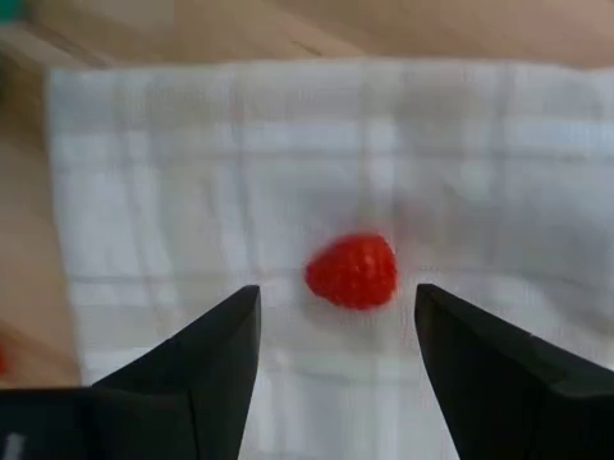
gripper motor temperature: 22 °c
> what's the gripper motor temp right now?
the gripper motor is at 22 °c.
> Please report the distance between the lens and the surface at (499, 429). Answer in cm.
6.9cm
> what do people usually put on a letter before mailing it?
a postage stamp
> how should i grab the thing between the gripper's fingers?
gently, with a light squeeze
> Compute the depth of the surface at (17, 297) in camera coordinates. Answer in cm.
18.1cm
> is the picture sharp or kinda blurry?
pretty blurry
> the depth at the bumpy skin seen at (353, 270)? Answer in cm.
12.2cm
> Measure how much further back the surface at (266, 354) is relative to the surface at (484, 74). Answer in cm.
3.1cm
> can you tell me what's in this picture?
a small red, bumpy, berry-like object sits on a white checked cloth over a wooden surface, with two black gripper fingers in front.
